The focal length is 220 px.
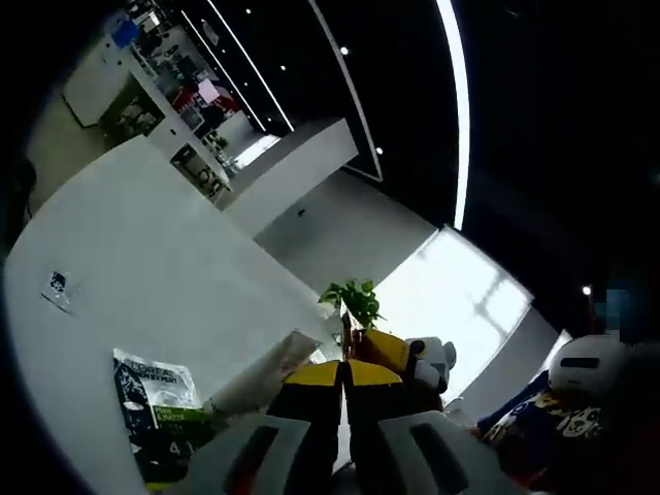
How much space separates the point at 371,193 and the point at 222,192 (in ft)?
7.427

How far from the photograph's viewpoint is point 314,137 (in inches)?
99.06

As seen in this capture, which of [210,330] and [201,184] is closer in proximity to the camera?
[210,330]

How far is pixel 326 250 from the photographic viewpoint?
3.101 m

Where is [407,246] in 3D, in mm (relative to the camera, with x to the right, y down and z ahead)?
(896, -173, 2782)

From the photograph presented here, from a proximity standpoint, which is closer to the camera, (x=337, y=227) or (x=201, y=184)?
(x=337, y=227)

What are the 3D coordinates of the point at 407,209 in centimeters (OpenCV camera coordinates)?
(100.4, -74.4, 305.8)

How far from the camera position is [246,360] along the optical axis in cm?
37.0

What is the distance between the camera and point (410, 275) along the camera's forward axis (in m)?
2.606

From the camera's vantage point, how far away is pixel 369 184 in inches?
139.07

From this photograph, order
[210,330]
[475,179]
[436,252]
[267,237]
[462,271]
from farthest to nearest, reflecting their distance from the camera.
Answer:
[267,237] → [436,252] → [462,271] → [475,179] → [210,330]

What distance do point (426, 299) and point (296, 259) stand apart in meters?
1.891

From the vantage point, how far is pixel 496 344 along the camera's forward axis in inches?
72.54

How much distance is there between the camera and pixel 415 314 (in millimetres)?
2363

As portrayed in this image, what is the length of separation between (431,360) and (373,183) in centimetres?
360.8

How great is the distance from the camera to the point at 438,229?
108.70 inches

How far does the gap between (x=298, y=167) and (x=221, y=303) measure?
2604 mm

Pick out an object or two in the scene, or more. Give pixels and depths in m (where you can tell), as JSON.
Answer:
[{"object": "small printed label", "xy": [58, 282]}, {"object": "white table", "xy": [154, 248], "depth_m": 0.323}, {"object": "potted plant", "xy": [354, 301], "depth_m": 1.227}, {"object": "dark sachet", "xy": [154, 410]}]
